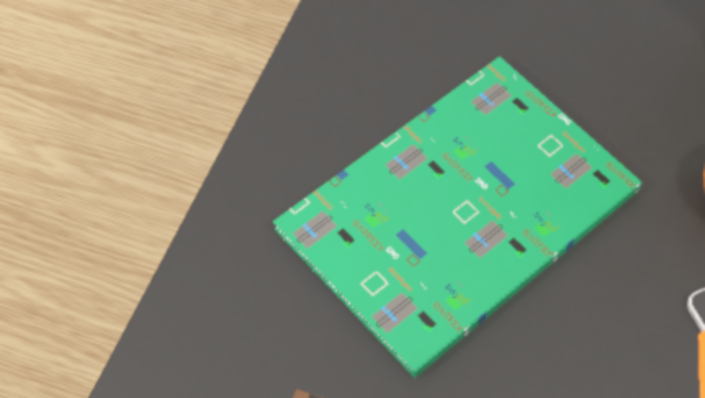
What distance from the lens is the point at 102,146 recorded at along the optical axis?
6.868 ft

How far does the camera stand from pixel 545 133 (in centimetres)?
93.2

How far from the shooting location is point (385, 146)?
3.057ft

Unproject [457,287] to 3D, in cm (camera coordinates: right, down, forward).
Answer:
(7.8, 6.6, 86.7)

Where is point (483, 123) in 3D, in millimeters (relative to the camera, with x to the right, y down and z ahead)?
(106, -61, 939)

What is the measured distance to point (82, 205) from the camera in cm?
203.5

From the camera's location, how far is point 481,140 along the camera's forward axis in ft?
3.055

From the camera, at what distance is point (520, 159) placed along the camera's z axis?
3.020 ft

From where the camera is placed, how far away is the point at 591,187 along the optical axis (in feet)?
2.969

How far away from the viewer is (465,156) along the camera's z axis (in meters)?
0.924
